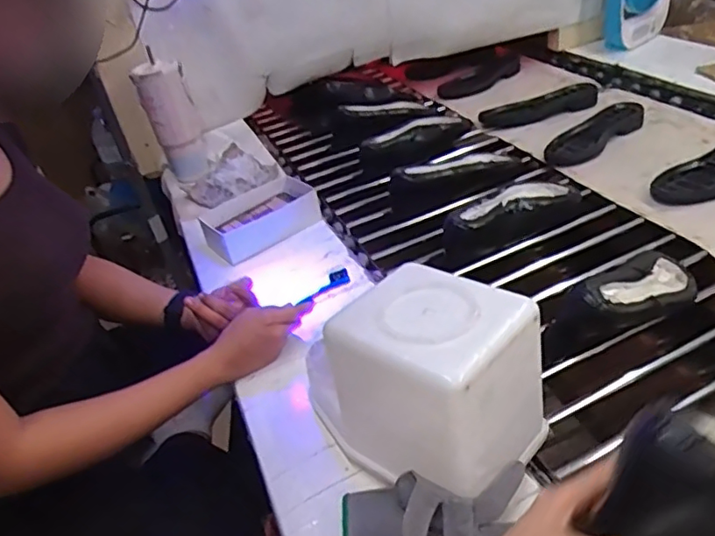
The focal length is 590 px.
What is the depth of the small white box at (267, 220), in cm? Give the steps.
Edges: (207, 244), (316, 191)
Real size ≈ 20.4 cm
Apparent size = √((316 − 207)² + (244 − 191)²) = 121 px
Distance = focal length × real size ÷ apparent size = 590 × 20.4 ÷ 121 = 99.5 cm
